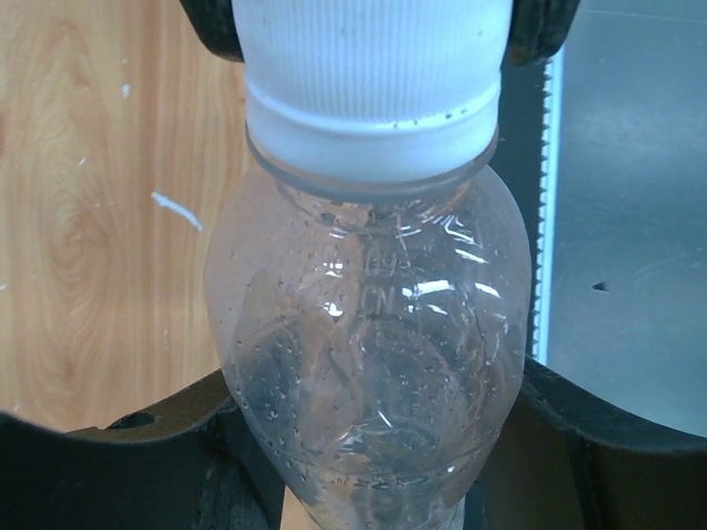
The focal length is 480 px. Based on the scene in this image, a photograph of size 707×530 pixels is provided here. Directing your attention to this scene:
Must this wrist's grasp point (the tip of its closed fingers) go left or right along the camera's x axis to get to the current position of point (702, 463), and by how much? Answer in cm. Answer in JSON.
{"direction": "right", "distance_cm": 2.1}

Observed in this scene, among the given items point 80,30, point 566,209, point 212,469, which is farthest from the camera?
point 566,209

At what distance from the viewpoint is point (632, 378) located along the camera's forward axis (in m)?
0.35

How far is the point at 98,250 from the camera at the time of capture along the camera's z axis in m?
0.28

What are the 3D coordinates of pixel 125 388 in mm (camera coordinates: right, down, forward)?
(-135, 73, 293)

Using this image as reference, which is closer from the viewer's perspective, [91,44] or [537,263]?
[91,44]

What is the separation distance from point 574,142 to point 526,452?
0.968ft

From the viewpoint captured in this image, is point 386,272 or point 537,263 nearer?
point 386,272

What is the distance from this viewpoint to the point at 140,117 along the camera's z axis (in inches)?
11.01

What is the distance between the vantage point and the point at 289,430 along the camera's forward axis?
0.08m

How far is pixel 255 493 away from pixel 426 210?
2.61 inches

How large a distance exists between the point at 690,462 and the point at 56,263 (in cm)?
31.1

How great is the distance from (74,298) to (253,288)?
0.24 meters

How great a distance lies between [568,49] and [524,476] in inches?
12.52

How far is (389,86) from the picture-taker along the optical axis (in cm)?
6.7

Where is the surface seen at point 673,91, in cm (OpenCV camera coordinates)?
(23.5, -12.8, 33.2)

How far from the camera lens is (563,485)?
65 millimetres

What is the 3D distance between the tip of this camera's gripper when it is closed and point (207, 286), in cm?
17.5

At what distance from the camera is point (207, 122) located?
286 millimetres

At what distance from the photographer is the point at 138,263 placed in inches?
11.32

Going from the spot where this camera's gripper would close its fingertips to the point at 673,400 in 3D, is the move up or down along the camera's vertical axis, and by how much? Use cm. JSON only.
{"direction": "down", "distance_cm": 8.9}

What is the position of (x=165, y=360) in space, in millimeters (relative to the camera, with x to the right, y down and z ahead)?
(-113, 58, 296)

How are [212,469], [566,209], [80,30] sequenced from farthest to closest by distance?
[566,209] > [80,30] > [212,469]

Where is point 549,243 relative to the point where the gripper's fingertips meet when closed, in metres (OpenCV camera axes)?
(0.128, -0.034, 0.178)

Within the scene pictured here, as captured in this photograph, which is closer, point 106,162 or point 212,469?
point 212,469

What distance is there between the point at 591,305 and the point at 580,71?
166 mm

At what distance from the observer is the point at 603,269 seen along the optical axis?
337 mm
